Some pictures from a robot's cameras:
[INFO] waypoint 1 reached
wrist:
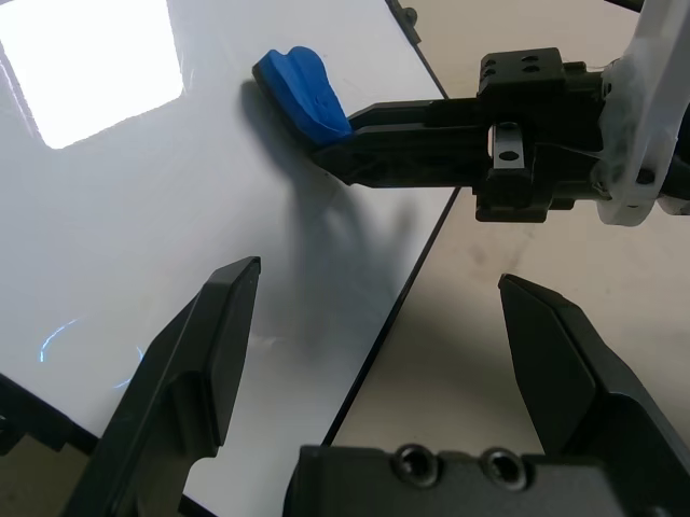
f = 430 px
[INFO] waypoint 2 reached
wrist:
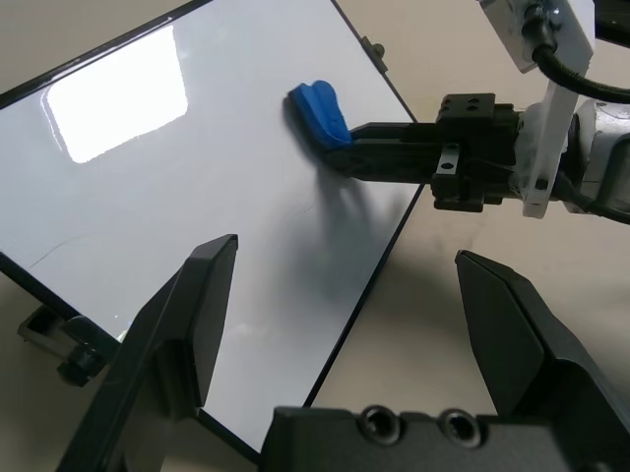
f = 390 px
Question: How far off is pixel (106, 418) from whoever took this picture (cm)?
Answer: 6.1

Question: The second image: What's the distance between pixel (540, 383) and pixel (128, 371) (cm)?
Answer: 8.1

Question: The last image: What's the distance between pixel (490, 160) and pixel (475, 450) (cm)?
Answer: 14.6

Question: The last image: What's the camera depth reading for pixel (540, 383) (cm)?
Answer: 8.1

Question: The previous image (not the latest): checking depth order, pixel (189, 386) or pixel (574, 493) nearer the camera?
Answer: pixel (574, 493)

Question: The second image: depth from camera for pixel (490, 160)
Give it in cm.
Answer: 17.3

